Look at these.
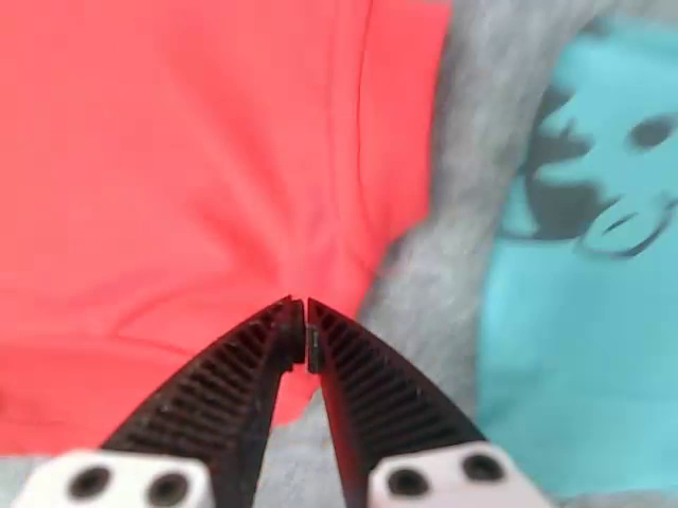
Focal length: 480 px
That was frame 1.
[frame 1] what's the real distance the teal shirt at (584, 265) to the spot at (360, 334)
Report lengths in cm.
8.0

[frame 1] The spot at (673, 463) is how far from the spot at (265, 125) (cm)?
17.7

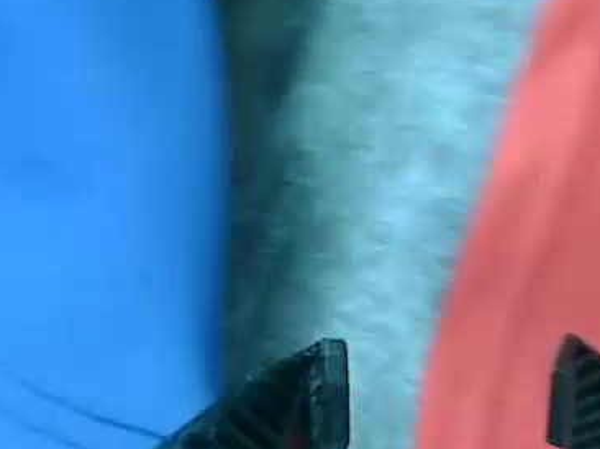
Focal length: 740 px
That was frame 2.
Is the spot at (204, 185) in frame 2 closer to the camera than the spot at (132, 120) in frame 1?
Yes

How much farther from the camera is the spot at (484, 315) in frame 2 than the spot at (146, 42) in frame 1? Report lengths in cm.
2.4

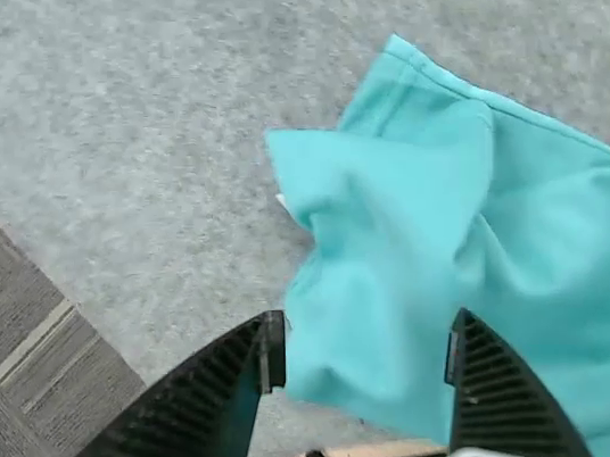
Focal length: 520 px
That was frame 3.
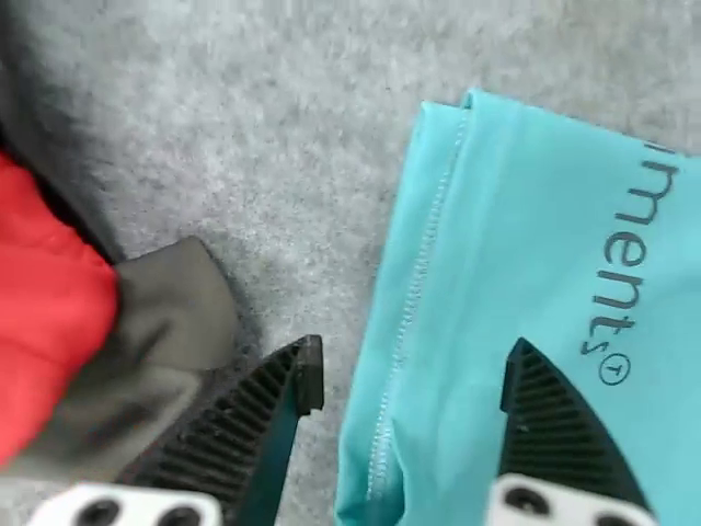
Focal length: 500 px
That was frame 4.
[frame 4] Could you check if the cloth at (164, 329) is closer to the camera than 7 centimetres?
No

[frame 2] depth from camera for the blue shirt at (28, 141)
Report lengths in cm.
10.3

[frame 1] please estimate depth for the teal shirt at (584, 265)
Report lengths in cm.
15.0

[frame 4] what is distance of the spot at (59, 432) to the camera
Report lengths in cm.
13.8

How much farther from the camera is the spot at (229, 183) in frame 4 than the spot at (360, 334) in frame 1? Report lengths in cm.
3.6

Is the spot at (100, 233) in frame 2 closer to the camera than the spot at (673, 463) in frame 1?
Yes

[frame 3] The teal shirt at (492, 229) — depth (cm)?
23.5

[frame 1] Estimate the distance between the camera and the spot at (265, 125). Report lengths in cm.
13.9

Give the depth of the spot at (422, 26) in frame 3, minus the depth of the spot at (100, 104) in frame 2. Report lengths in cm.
14.0

